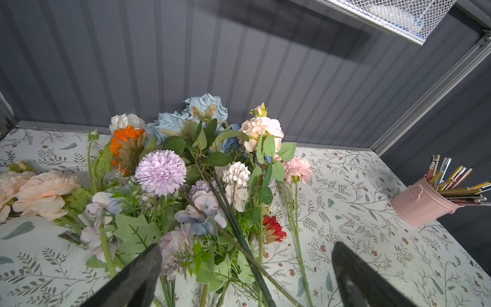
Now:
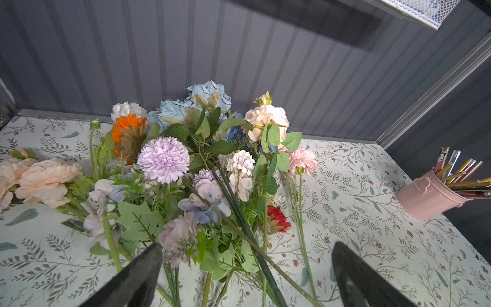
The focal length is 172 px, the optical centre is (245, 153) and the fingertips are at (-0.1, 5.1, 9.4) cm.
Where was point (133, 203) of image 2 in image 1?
[130, 215]
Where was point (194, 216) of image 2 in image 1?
[191, 228]
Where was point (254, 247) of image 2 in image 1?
[249, 258]
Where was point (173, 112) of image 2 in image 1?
[170, 124]
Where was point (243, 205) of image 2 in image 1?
[239, 216]
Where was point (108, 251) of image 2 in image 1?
[104, 264]
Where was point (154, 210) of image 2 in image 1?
[151, 222]
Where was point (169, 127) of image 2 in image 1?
[166, 139]
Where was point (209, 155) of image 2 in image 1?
[206, 166]
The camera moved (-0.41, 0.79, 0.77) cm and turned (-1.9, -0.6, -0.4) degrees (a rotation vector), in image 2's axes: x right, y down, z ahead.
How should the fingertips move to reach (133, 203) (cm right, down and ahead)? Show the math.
In image 1: (130, 215)
Lens distortion: small
Without the rotation = (130, 215) rotated by (1.9, 0.6, 0.4) degrees = (133, 207)
Shift in y = 207 − 203 = 4 px, too small to triangulate
Depth ≈ 23.9 cm
Right of the camera ≈ -15.7 cm
Down from the camera ≈ 6.5 cm
Offset = (right, down, depth) − fingertips = (-15.7, 6.5, 23.9) − (-0.1, 5.1, 9.4) = (-15.6, 1.4, 14.5) cm
Between the fingers? no
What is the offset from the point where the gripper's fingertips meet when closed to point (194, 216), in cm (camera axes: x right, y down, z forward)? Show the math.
In image 1: (191, 228)
Lens distortion: small
Without the rotation = (191, 228) rotated by (1.9, 0.6, 0.4) degrees = (193, 221)
Shift in y = 221 − 216 = 5 px, too small to triangulate
Depth ≈ 22.1 cm
Right of the camera ≈ -6.5 cm
Down from the camera ≈ 7.6 cm
Offset = (right, down, depth) − fingertips = (-6.5, 7.6, 22.1) − (-0.1, 5.1, 9.4) = (-6.4, 2.5, 12.7) cm
Between the fingers? no
